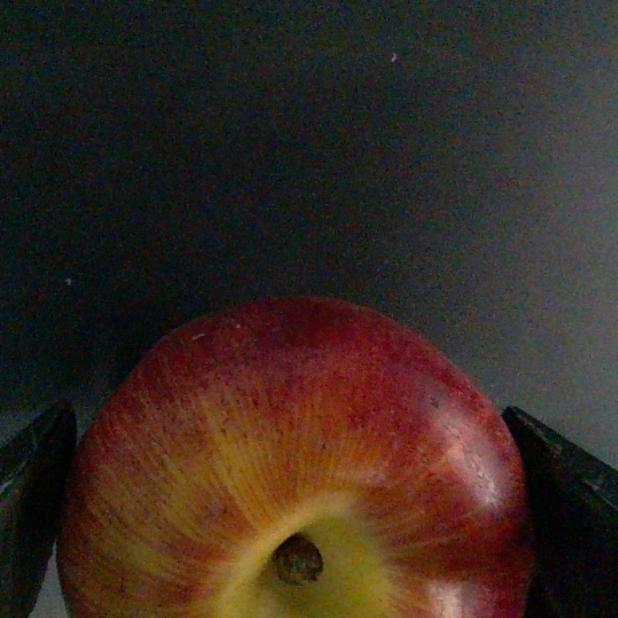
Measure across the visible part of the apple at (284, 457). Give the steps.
Actual size ≈ 7.0 cm
Edge pixels: (75, 457), (521, 457)
Size in pixels = 521 − 75 = 446 px
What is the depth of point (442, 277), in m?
0.127
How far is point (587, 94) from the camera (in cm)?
12.6
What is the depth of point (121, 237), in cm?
11.8
